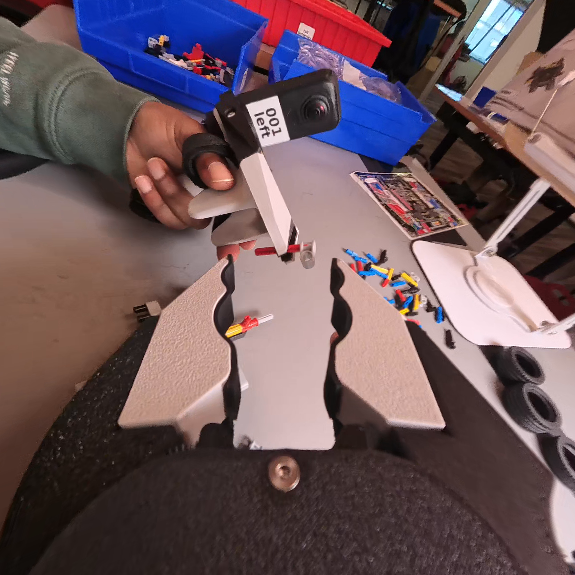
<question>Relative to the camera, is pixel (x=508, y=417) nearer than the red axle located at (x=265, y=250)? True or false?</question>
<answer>False</answer>
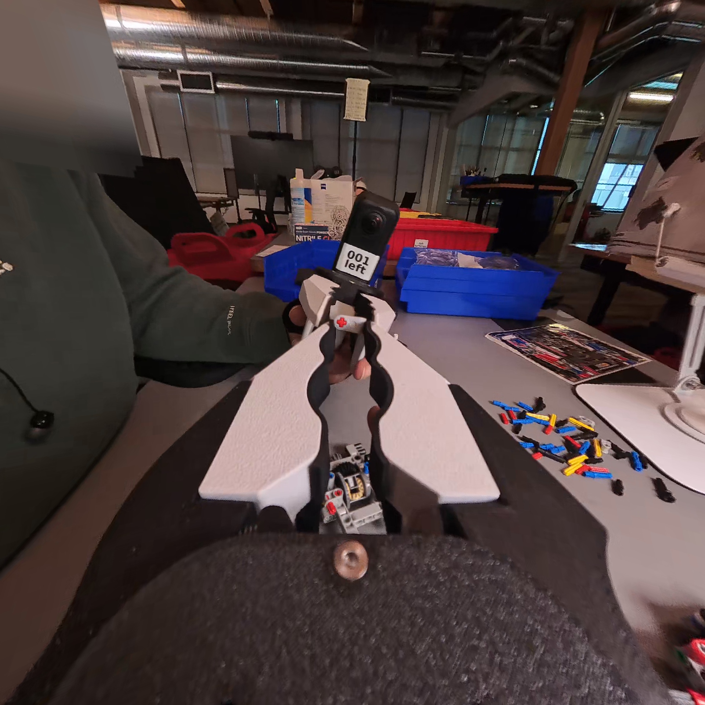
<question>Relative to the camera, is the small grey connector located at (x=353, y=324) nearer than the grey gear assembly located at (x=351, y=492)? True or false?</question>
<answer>True</answer>
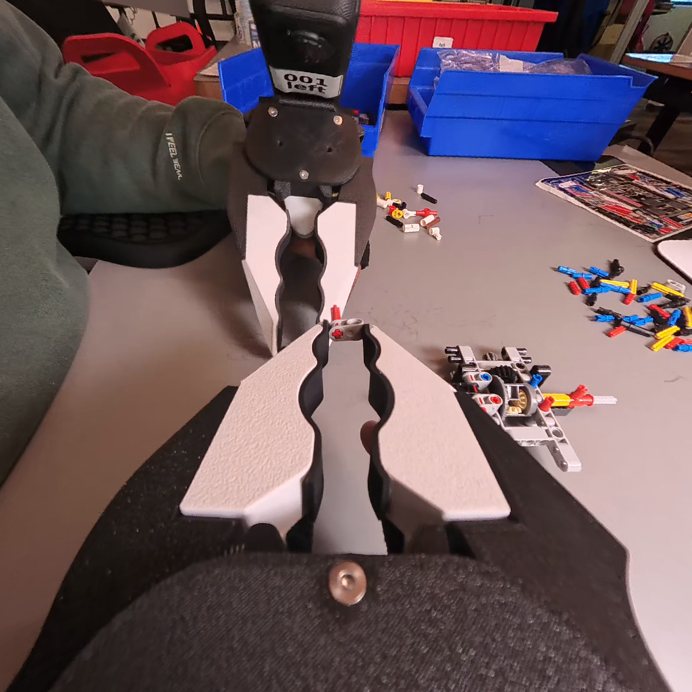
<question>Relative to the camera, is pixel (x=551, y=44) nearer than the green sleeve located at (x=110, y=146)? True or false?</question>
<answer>False</answer>
